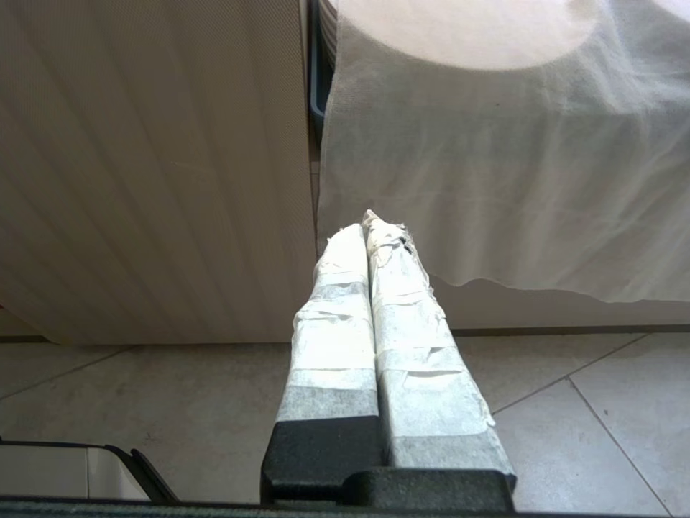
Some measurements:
the white cloth at pixel (548, 172) depth estimate (centimeters) = 42.3
the white cloth at pixel (548, 172) distance from the closed fluted door at pixel (96, 165) (centimeters) = 38.8
the closed fluted door at pixel (96, 165) depth (from camera) (centimeters) = 37.3
depth to the spot at (518, 231) (centimeters) = 49.6
Distance (the spot at (402, 37), the spot at (584, 308)) (centimeters) = 50.3
the spot at (47, 71) camera distance (centimeters) = 29.7
the spot at (52, 334) distance from viewpoint (centimeters) = 66.8
